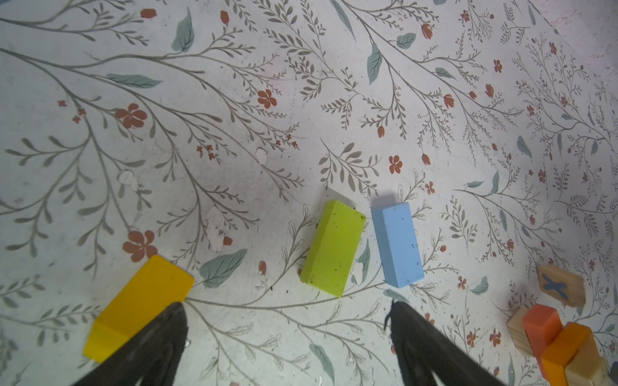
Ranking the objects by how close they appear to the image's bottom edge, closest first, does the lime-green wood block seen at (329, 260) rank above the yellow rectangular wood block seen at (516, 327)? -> No
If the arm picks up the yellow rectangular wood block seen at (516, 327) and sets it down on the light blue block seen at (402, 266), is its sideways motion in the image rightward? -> No
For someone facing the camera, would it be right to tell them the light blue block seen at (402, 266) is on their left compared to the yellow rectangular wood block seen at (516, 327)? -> No
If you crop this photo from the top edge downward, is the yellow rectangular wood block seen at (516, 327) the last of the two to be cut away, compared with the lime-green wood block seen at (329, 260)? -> Yes
